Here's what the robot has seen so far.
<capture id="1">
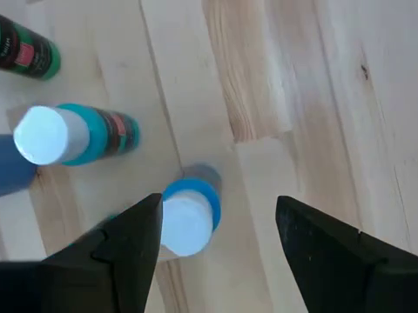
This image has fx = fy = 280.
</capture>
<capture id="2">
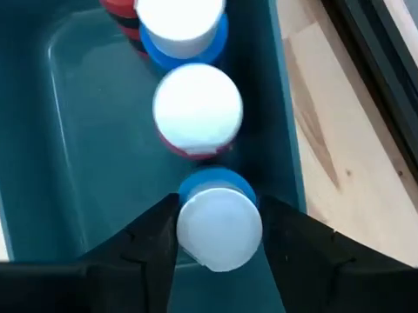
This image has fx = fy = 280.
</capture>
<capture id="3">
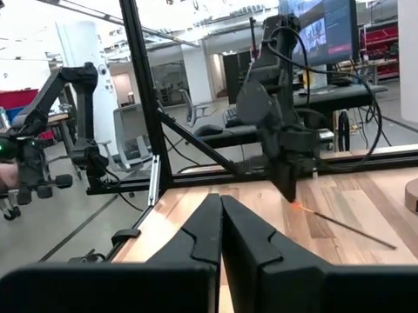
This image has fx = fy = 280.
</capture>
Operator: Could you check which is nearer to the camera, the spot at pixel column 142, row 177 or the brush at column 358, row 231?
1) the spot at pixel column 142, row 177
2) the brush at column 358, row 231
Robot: 2
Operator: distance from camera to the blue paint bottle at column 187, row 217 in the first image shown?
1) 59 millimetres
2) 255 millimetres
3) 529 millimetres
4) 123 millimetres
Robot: 4
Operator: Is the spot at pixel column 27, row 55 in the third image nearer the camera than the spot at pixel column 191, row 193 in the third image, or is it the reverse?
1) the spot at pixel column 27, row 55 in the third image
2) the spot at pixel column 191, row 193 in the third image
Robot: 2
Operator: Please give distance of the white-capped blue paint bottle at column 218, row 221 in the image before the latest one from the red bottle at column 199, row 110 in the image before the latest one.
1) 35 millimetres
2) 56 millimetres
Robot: 1
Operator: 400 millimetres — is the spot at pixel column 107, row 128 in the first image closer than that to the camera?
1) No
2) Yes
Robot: 2
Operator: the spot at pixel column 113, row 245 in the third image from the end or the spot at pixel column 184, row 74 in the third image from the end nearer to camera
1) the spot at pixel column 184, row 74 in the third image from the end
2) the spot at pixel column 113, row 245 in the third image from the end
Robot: 2
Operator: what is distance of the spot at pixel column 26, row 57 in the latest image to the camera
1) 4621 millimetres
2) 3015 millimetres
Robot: 1
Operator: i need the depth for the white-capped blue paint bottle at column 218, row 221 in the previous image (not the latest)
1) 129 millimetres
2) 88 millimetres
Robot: 2
